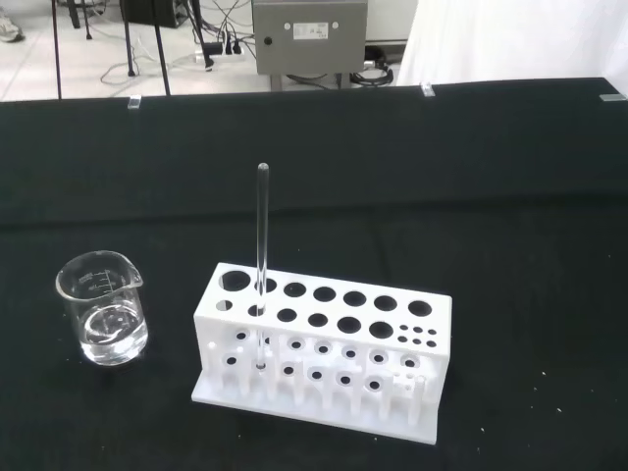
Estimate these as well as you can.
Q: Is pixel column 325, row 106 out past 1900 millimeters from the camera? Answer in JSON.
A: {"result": false}
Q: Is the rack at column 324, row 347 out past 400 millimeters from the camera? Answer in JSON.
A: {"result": true}
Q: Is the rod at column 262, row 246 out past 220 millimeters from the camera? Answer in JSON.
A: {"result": true}
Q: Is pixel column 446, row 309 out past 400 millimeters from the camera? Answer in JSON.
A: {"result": true}
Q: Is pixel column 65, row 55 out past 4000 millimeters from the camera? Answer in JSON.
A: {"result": false}
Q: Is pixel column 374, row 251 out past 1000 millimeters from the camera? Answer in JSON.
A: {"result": false}
